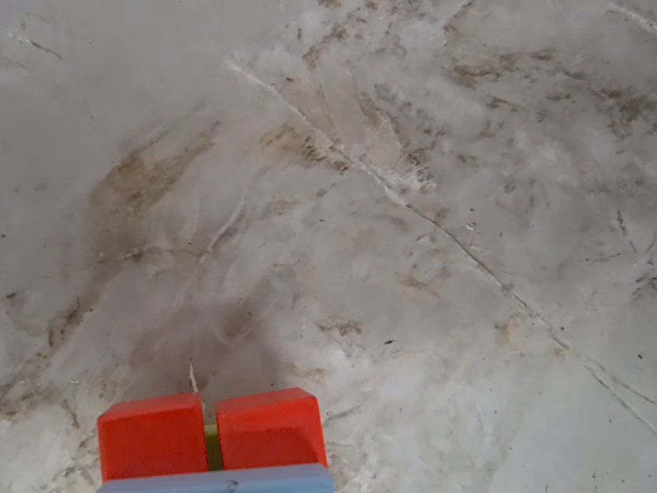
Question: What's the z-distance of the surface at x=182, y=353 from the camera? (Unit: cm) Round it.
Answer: 18 cm

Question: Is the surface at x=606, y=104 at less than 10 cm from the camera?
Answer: no

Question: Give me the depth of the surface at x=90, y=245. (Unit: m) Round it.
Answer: 0.18 m

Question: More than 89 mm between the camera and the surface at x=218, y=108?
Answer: yes

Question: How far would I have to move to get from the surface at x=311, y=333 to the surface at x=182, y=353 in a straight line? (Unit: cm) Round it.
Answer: 5 cm

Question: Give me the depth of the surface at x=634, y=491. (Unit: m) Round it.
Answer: 0.22 m

